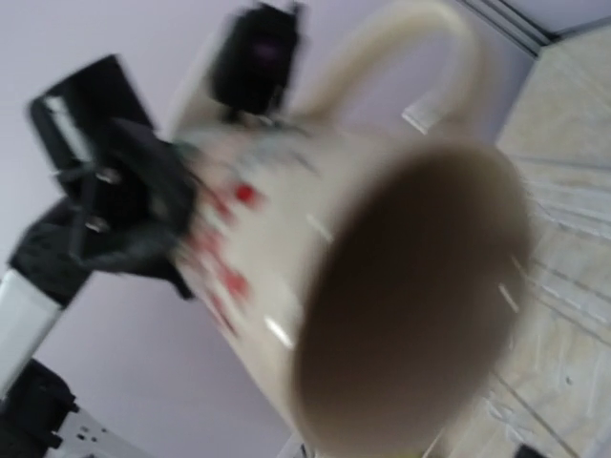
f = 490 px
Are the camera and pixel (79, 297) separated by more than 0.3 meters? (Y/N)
Y
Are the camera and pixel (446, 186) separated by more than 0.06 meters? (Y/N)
Y
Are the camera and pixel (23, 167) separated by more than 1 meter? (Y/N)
N
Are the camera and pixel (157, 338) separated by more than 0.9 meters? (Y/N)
N
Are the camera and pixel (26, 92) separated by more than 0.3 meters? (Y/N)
Y
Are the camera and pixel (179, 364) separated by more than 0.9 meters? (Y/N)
N
